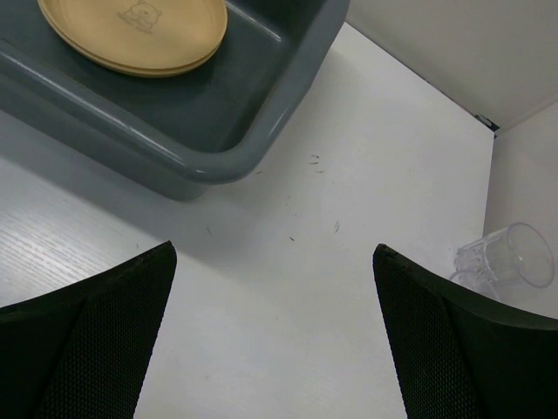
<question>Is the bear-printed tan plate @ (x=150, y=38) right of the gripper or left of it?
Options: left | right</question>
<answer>left</answer>
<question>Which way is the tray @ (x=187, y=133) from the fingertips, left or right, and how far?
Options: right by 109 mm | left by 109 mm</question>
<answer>left by 109 mm</answer>
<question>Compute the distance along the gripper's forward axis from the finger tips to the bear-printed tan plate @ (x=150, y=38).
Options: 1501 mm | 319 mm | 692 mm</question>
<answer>319 mm</answer>
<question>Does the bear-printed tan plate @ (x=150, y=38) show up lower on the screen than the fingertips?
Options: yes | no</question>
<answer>no</answer>
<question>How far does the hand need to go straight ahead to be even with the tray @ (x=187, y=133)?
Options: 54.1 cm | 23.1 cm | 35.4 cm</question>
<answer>23.1 cm</answer>
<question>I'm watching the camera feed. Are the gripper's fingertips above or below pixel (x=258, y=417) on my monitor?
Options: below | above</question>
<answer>above</answer>
